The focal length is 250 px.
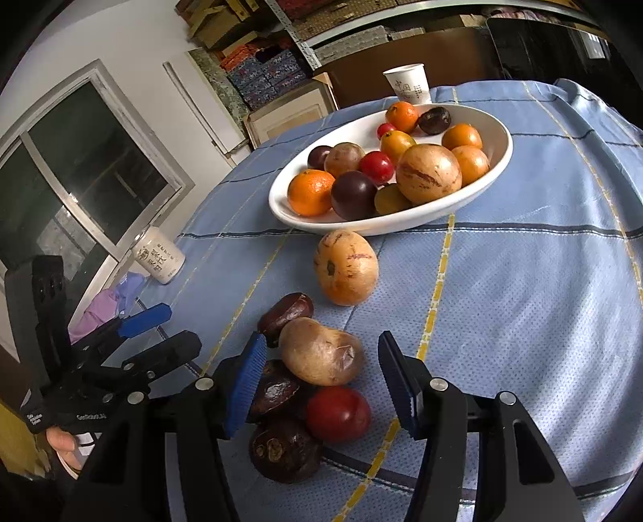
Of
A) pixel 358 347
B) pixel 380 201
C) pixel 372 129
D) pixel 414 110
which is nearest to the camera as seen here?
pixel 358 347

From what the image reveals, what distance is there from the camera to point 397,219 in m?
0.141

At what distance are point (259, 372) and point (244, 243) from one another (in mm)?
215

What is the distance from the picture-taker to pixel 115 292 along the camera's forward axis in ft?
2.158

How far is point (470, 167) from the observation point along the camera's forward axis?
139 mm

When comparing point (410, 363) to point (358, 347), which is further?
point (358, 347)

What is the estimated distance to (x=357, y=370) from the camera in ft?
0.381

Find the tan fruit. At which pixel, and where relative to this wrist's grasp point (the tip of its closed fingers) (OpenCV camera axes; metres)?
(322, 351), offset (-0.002, 0.000, -0.018)

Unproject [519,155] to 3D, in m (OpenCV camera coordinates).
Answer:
(0.197, -0.120, 0.169)

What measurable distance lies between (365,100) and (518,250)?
1265 millimetres

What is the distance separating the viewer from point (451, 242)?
0.154 m

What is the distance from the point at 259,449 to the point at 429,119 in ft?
1.139

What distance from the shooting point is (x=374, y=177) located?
206mm

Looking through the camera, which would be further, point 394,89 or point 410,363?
point 394,89

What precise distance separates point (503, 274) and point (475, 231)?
4.1 centimetres

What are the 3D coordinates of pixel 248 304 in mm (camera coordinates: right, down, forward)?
(-67, 27, 213)

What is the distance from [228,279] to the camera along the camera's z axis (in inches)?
10.15

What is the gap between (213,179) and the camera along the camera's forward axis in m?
1.347
